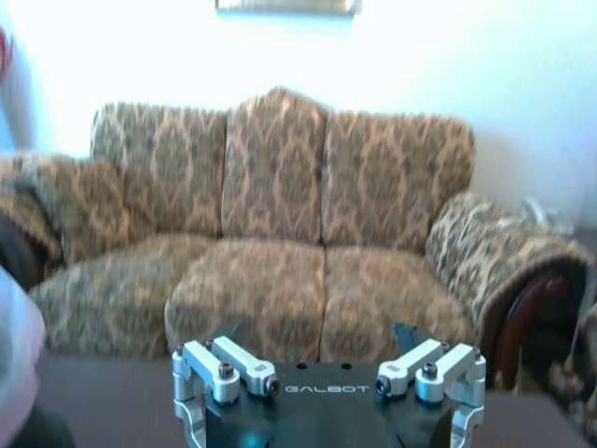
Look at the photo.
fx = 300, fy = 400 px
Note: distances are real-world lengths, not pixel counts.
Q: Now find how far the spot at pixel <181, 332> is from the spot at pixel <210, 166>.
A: 0.78 metres
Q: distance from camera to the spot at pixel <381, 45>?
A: 1.78 metres
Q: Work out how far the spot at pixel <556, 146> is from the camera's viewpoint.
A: 1.79 metres
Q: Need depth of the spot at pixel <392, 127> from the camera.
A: 1.56 metres
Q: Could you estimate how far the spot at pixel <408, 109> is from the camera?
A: 1.83 metres
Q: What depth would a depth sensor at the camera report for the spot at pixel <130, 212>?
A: 1.54 metres
